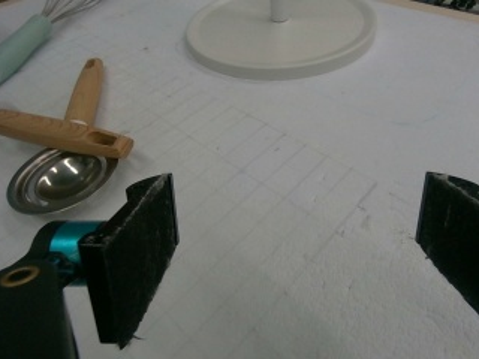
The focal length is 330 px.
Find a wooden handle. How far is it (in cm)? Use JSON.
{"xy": [71, 136], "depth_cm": 22.1}
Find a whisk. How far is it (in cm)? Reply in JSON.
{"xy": [12, 51], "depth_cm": 34.1}
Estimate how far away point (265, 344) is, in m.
0.153
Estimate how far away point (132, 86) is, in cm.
31.1
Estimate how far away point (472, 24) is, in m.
0.343
